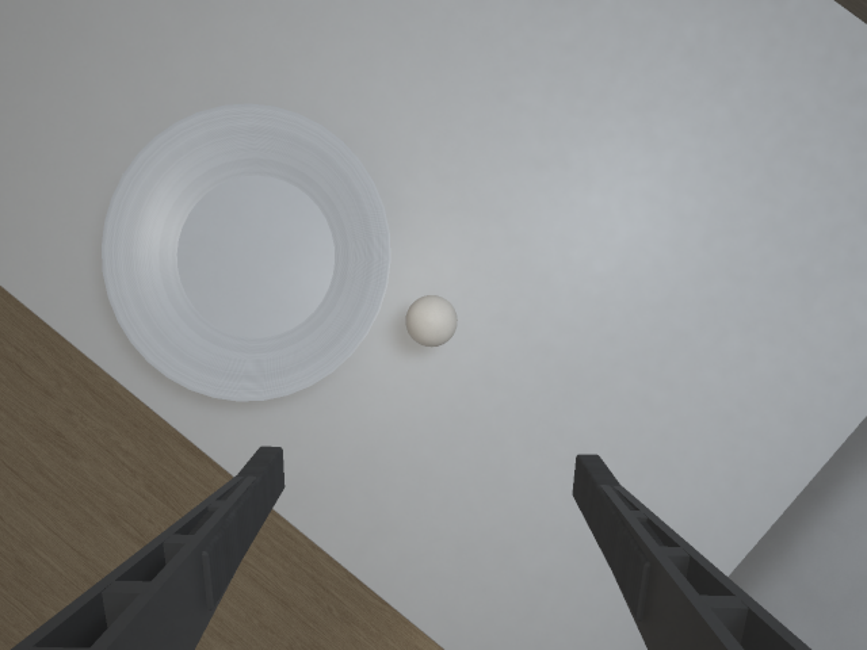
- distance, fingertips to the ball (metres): 0.21
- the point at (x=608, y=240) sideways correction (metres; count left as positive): -0.15
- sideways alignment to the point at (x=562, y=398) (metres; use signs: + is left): -0.11
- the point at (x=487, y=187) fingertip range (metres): 0.30
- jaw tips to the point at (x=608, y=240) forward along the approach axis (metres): 0.26
